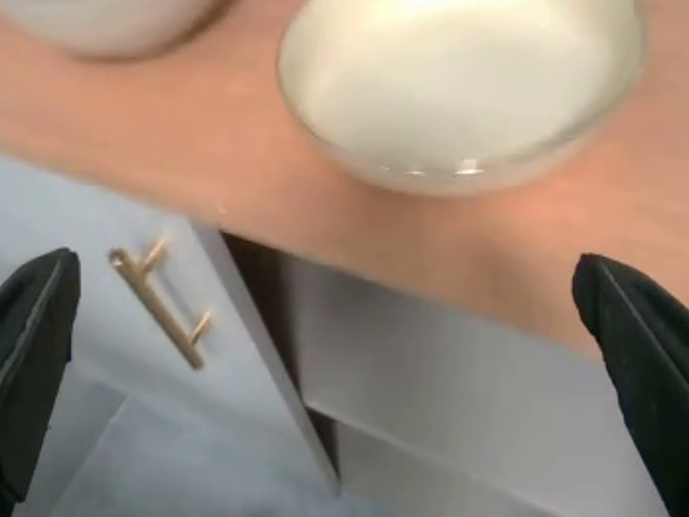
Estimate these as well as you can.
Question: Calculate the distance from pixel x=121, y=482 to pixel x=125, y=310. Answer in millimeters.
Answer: 560

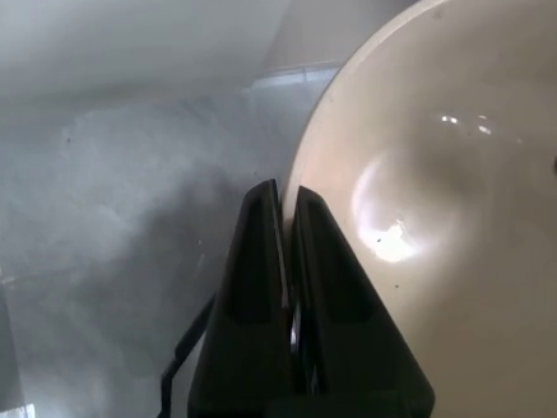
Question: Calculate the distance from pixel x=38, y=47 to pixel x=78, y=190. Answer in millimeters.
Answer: 340

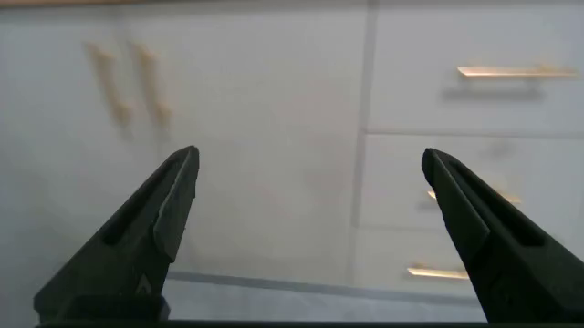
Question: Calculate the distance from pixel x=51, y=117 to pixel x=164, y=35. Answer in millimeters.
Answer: 377

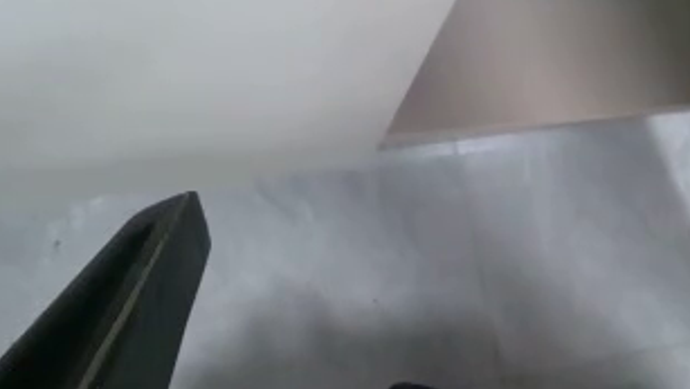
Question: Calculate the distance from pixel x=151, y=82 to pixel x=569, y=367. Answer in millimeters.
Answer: 552

